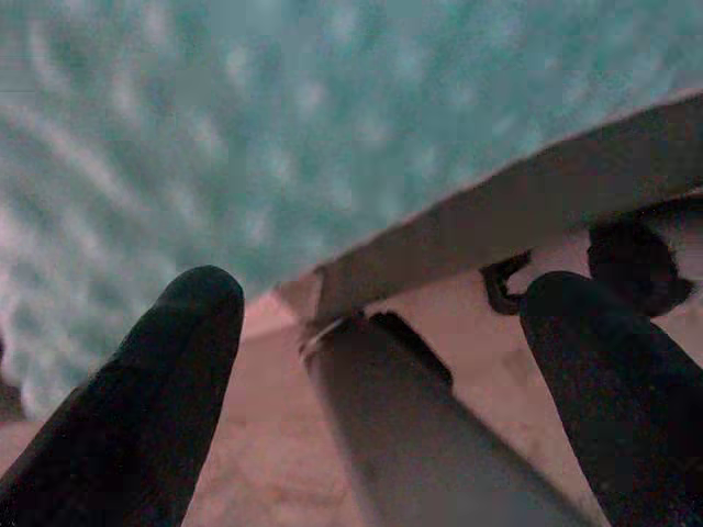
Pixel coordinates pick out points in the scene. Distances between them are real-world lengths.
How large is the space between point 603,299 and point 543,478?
0.11 metres

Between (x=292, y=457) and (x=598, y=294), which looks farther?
(x=292, y=457)

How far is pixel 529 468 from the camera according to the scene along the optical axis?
6.41 inches

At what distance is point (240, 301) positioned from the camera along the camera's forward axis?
97mm

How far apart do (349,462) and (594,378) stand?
0.15 m

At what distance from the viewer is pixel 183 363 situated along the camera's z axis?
0.224 feet

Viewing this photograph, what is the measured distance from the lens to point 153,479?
2.30 inches

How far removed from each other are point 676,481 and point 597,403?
0.02 m

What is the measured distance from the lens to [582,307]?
0.273 feet

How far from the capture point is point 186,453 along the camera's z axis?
0.221 ft

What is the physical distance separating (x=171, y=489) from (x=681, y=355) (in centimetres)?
8.0

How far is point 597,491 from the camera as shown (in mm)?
72

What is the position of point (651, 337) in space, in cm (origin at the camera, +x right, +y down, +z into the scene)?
(4.9, 1.3, 7.1)

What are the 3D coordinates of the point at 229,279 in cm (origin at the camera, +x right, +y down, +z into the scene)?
(-2.6, 0.4, 9.3)

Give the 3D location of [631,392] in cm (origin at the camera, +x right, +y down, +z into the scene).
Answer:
(4.1, 2.0, 6.5)

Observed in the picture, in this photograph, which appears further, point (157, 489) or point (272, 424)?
point (272, 424)

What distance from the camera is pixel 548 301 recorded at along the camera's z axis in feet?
0.30

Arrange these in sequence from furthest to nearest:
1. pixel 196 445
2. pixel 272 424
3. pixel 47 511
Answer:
pixel 272 424, pixel 196 445, pixel 47 511

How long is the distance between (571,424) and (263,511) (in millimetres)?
902

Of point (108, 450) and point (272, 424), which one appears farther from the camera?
point (272, 424)

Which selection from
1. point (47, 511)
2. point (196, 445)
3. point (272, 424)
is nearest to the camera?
point (47, 511)

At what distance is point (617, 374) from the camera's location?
0.225 ft
